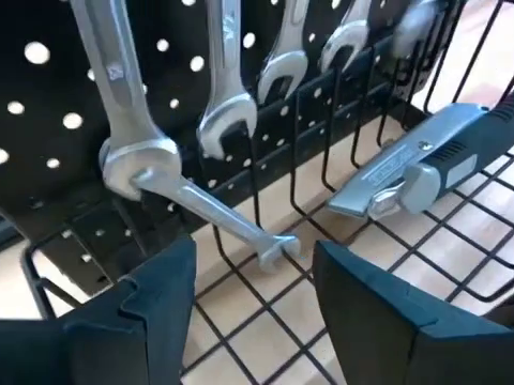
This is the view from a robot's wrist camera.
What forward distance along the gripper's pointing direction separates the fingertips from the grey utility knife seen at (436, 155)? Looks like 4.0 in.
